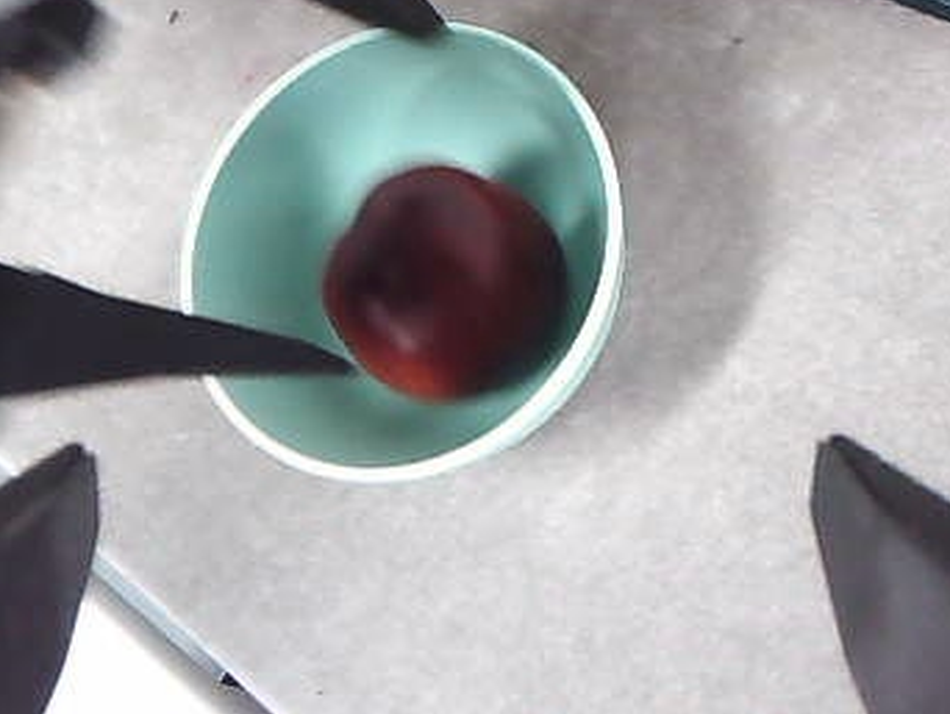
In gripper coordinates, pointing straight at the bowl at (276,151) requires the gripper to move down.
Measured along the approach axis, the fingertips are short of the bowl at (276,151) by 22.5 cm.
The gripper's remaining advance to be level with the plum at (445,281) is 16.5 cm.
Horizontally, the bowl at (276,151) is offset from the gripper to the left.
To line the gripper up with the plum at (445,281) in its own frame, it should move 0.3 cm left and 5.8 cm down.
